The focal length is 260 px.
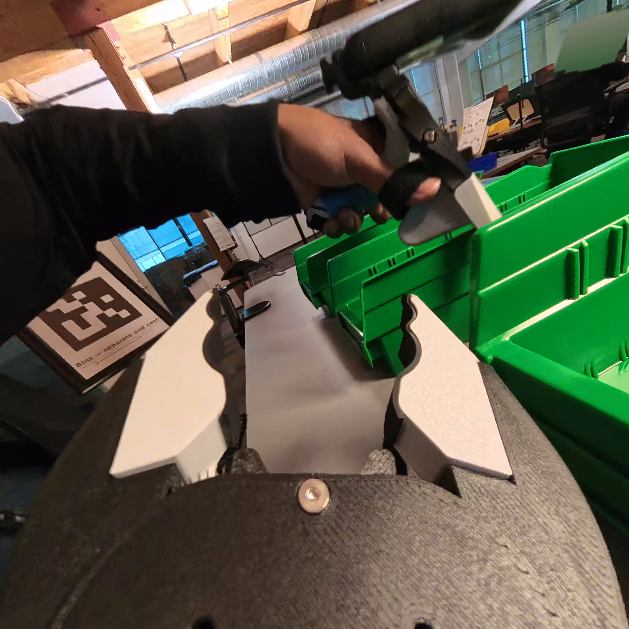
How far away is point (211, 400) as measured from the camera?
0.073 meters

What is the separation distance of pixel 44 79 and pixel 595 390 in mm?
5154

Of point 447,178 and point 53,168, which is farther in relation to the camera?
point 53,168

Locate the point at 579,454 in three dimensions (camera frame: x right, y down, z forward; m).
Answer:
(0.099, 0.052, 0.098)

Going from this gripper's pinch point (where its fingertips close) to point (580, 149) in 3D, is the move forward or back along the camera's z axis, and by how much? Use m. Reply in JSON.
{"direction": "forward", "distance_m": 0.112}

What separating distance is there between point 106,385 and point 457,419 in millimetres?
920

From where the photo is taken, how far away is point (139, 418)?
0.221 feet

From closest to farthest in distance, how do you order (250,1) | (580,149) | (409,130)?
(409,130)
(580,149)
(250,1)

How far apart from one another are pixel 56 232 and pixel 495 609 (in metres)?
0.401

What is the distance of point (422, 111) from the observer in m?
0.170

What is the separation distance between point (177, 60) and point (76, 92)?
1.523 meters

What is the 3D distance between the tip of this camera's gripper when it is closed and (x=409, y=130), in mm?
124

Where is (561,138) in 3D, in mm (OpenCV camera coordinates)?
(2772, -1975, 2960)

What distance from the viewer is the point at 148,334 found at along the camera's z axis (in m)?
0.646

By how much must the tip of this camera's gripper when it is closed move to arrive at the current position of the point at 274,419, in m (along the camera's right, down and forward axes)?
(-0.038, 0.118, 0.105)

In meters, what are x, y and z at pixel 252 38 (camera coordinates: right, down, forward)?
(-0.946, -4.179, 4.000)

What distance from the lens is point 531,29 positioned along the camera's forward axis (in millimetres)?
4898

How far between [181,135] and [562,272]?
0.962 feet

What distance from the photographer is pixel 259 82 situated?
13.308 ft

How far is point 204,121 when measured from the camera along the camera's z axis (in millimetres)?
227

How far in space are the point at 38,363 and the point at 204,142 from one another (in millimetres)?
2478

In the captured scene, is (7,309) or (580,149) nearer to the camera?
(7,309)

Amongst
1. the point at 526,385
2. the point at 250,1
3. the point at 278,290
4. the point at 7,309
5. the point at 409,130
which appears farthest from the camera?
the point at 250,1

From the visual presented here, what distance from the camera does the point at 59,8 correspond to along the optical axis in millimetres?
2075

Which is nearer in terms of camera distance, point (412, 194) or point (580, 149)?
point (412, 194)

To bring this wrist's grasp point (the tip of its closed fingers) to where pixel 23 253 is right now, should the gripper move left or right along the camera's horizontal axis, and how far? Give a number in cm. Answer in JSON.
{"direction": "left", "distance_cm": 27.1}

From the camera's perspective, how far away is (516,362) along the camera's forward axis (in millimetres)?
110
